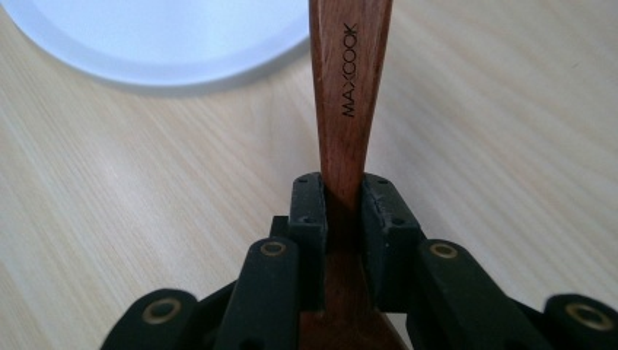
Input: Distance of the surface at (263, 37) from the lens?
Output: Approximately 158 mm
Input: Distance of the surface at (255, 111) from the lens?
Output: Approximately 163 mm
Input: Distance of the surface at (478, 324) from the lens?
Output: Approximately 48 mm
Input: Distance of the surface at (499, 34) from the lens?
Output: Approximately 171 mm
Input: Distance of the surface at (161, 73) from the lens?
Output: Approximately 155 mm
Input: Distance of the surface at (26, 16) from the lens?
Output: Approximately 162 mm
